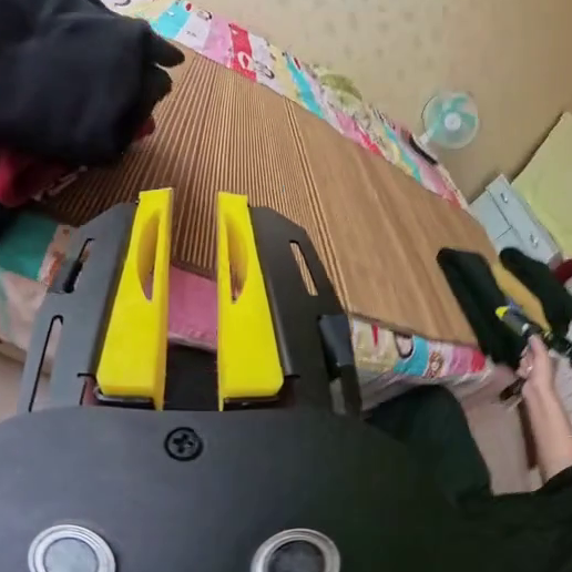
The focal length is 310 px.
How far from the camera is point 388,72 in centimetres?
173.9

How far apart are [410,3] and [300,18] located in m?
0.727

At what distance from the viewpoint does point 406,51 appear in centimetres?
162.4

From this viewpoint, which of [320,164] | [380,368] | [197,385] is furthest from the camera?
[320,164]

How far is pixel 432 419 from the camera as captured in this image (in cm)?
68.3

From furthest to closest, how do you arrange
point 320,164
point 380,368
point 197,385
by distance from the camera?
1. point 320,164
2. point 380,368
3. point 197,385

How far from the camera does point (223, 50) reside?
3.355ft

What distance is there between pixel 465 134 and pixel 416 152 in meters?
0.359

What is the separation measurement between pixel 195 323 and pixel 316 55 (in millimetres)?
1917

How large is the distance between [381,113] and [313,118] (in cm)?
117.0

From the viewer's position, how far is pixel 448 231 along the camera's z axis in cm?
127.8

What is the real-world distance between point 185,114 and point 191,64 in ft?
1.124

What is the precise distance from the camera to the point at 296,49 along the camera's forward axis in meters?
1.573

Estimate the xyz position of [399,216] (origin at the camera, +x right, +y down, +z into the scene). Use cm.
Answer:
(38.4, -20.9, 102.1)

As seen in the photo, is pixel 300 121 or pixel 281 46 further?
pixel 281 46

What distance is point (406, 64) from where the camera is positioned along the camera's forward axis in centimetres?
170.1

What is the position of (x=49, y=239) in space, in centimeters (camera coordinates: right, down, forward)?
(-27.4, -4.1, 29.5)

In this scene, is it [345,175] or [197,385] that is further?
[345,175]

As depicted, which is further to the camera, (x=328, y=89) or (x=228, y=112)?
(x=328, y=89)

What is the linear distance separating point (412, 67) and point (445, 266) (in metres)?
1.560

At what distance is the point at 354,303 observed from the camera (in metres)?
0.586

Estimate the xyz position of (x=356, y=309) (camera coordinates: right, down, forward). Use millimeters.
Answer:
(127, 45, 580)

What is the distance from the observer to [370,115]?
5.689ft
